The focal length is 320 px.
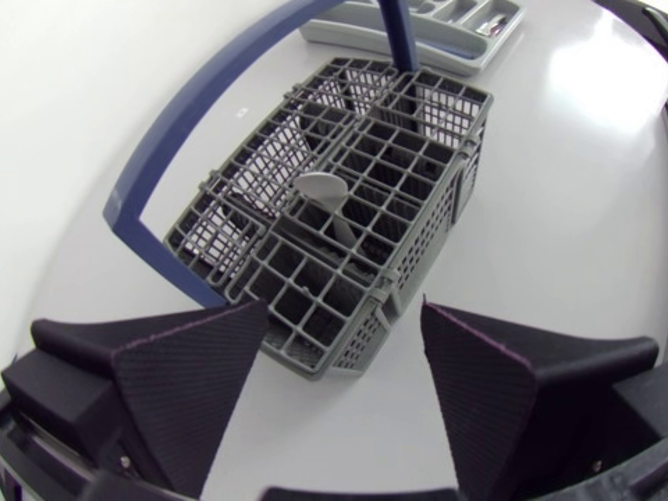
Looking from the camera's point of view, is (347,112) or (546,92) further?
(546,92)

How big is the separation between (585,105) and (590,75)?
93 mm

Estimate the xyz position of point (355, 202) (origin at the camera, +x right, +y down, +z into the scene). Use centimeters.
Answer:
(1.2, -2.7, 17.7)

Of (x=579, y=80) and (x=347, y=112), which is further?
(x=579, y=80)

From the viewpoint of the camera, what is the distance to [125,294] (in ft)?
1.160

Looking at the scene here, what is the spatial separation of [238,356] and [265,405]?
0.666 feet

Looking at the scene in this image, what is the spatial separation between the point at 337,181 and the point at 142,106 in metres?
0.602

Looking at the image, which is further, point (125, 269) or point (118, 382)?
point (125, 269)

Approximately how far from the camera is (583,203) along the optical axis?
0.814 ft

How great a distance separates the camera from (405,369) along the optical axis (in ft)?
0.790

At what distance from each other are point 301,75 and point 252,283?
0.400 meters

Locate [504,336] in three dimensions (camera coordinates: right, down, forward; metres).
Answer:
(0.035, 0.019, 0.058)

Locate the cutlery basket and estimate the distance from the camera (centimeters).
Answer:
(402, 139), 19.1 centimeters

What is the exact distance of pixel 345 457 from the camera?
0.222 m

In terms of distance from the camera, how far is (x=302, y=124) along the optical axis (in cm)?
22.1

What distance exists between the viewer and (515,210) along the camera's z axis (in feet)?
0.879

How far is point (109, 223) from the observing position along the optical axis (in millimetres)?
94

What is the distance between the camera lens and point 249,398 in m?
0.262
